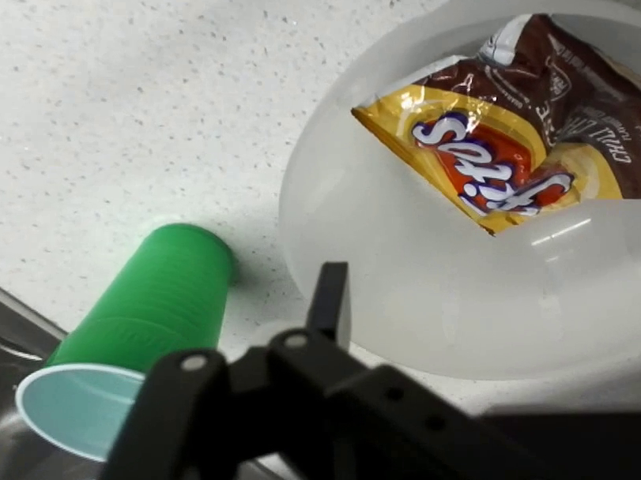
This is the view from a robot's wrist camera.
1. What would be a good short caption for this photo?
Snack bag in a bowl beside a cup
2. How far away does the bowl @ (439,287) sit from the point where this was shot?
31.7 cm
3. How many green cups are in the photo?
There is one green cup.
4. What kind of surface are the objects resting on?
A white speckled countertop
